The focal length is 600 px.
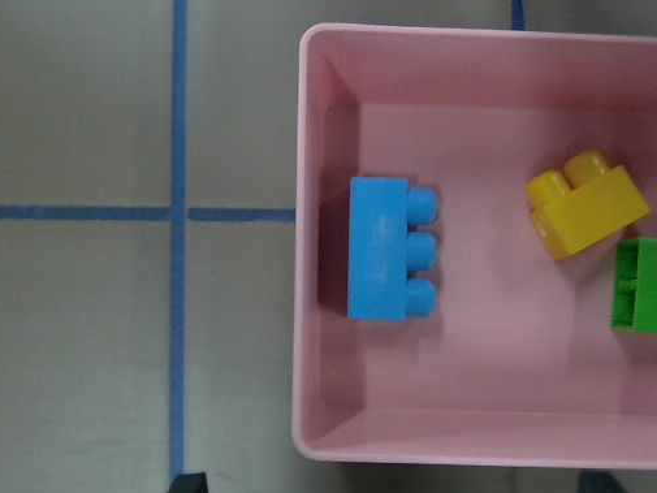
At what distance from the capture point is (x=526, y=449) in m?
0.332

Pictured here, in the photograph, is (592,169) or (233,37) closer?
(592,169)

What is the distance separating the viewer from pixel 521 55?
0.359 metres

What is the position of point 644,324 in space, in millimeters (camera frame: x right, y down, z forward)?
(207, 51, 386)

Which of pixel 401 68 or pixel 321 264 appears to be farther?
pixel 321 264

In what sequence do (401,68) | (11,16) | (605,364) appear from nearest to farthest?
1. (401,68)
2. (605,364)
3. (11,16)

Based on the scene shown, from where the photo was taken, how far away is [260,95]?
1.440ft

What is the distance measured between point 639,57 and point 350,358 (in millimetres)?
263

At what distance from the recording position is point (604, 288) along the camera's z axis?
42.2cm

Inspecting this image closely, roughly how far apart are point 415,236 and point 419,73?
105mm

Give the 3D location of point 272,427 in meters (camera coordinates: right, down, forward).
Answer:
(-0.039, 0.126, 0.418)

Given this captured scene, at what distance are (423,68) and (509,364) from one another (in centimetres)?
21.0

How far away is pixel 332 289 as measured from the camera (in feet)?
1.389

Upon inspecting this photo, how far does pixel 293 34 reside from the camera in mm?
443

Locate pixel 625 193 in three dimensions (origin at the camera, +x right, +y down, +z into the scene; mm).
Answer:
(197, -36, 396)

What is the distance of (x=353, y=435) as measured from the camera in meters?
0.354

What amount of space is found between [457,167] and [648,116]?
0.145 meters

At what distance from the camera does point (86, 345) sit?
1.394 feet

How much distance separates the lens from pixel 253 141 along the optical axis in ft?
1.431

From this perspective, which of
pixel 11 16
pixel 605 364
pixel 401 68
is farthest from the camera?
pixel 11 16

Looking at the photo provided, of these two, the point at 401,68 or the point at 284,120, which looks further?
the point at 284,120

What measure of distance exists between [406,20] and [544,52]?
0.123 meters

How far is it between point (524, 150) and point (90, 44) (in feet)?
1.056
